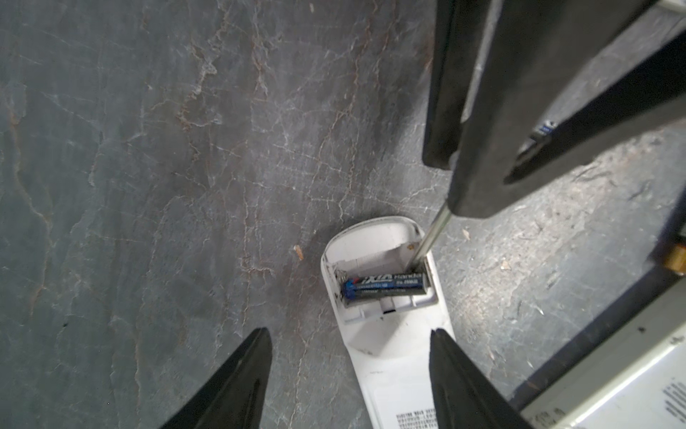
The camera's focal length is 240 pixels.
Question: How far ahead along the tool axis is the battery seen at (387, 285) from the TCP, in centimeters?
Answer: Still 2.7 centimeters.

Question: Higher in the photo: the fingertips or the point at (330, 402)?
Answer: The fingertips are higher in the photo.

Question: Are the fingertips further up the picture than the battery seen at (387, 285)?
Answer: No.

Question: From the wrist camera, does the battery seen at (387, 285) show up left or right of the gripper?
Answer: Right!

